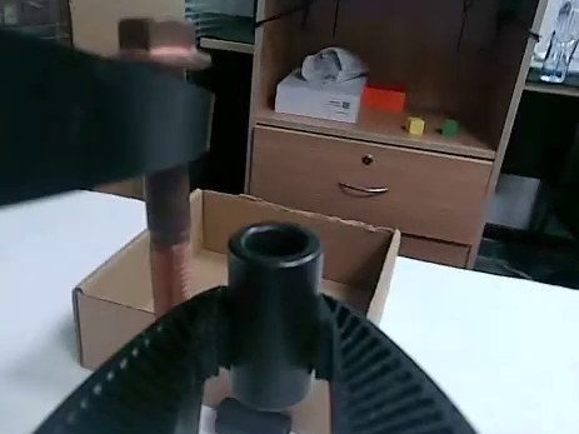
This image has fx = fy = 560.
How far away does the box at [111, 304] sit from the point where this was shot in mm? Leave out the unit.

328

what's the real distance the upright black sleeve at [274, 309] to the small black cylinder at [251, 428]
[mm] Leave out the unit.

210

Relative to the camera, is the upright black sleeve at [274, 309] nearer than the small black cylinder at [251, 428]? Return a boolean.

True

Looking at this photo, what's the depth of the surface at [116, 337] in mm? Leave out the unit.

335

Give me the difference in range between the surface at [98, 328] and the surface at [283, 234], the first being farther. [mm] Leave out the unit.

204

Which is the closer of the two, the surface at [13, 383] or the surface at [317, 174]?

surface at [13, 383]

